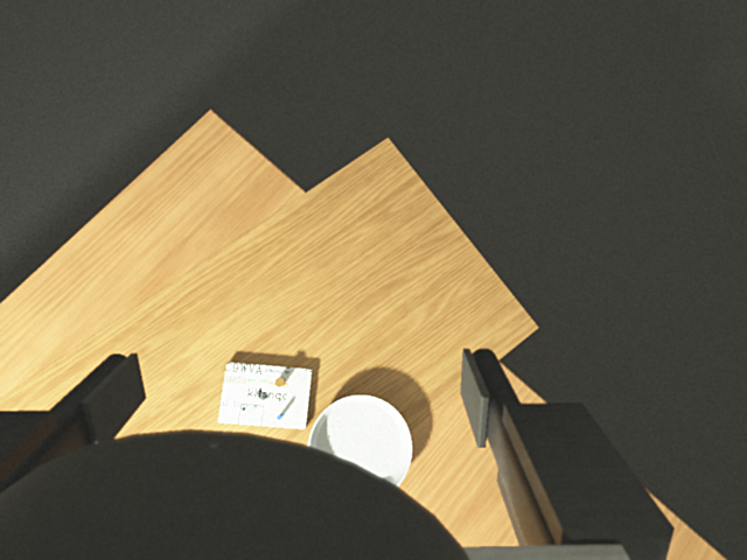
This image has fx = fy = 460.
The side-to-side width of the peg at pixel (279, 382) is 1.0 centimetres.
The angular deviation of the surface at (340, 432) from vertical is 90°.
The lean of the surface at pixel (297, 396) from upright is 90°.
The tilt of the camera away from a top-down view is 11°.
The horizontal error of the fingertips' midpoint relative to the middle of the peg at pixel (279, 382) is 5.0 centimetres.
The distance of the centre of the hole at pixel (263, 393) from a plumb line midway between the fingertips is 6.9 centimetres.
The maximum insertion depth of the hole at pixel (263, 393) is 0.5 centimetres.
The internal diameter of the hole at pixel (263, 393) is 1.4 centimetres.
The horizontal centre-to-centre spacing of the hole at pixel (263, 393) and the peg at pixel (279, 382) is 2.0 centimetres.
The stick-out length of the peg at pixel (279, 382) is 1.2 centimetres.
